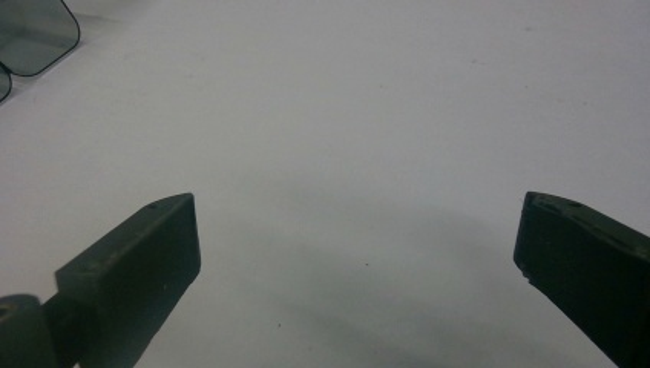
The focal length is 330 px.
When the box at [34, 31] and the spot at [623, 82] are compared by camera distance, the farther is the box at [34, 31].
Looking at the spot at [572, 235] and the spot at [40, 120], what sits nearer the lens is the spot at [572, 235].
The spot at [235, 278] sits 14.2 cm from the camera.
Looking through the camera, the spot at [393, 193] is about 16.1 cm away.
The front-to-back separation from the spot at [561, 154] back to the spot at [51, 92] is 6.4 cm.
The direct distance between the spot at [40, 120] and the box at [34, 31] works out to 9.3 cm.
The vector from the spot at [235, 278] to the spot at [393, 193] has a length of 8.2 cm.
